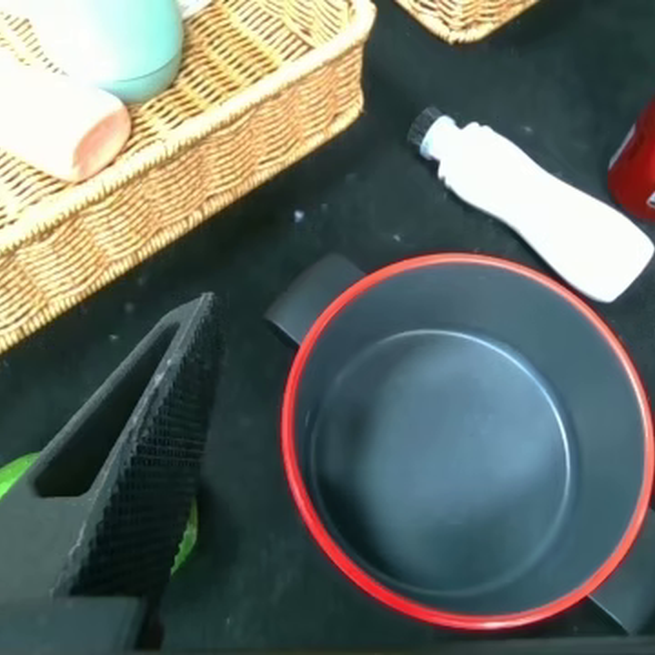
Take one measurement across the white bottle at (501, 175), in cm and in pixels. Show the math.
Real span ≈ 14.8 cm
Edge pixels: (424, 114), (634, 279)
Span in pixels = √((634 - 424)² + (279 - 114)²) = 267 px
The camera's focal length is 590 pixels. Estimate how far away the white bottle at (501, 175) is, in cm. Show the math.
Distance = focal length × real span / span in pixels = 590 × 14.8 / 267 = 32.7 cm
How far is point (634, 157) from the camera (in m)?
0.334
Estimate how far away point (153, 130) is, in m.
0.338
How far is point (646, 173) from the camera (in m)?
0.329
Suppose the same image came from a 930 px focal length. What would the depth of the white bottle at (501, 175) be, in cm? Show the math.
Distance = focal length × real span / span in pixels = 930 × 14.8 / 267 = 51.6 cm
